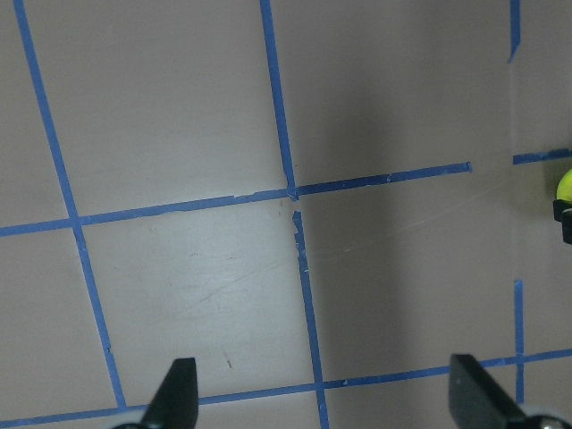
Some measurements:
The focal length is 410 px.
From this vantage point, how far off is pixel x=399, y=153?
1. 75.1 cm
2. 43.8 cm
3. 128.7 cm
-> 2
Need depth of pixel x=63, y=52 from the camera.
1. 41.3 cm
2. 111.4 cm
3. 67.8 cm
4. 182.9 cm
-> 1
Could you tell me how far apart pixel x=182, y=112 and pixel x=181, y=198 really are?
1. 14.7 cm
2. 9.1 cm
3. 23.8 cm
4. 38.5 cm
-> 2
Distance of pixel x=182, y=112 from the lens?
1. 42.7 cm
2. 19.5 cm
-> 1
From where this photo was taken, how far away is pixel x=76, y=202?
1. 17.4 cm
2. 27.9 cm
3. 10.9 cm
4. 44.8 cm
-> 4
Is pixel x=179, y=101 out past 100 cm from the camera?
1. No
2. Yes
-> 1
